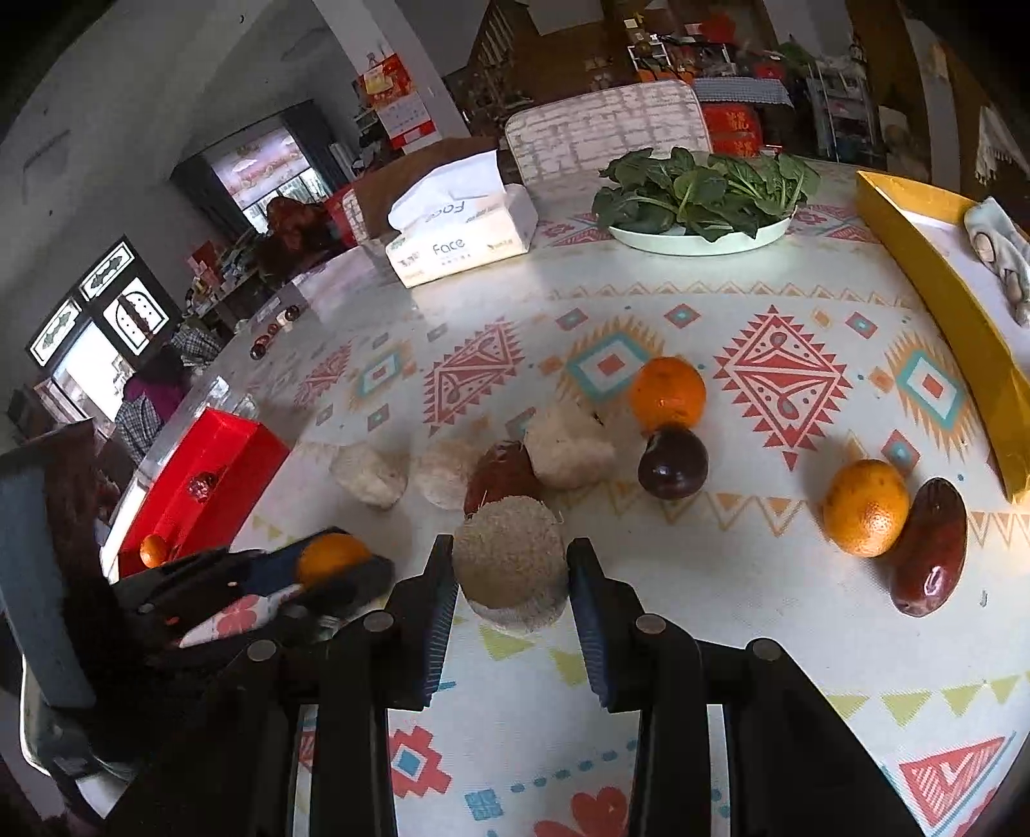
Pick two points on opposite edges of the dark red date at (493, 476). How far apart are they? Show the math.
Real size ≈ 2.7 cm
Edges: (467, 482), (533, 468)
Size in pixels = √((533 − 467)² + (482 − 468)²) = 67 px
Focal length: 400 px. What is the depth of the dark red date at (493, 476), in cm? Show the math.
Distance from the camera = focal length × real size ÷ size in pixels = 400 × 2.7 ÷ 67 = 16.1 cm
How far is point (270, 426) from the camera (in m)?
0.331
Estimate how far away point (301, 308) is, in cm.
57.9
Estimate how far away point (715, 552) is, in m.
0.122
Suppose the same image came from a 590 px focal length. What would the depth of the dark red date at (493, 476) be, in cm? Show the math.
Distance from the camera = focal length × real size ÷ size in pixels = 590 × 2.7 ÷ 67 = 23.8 cm
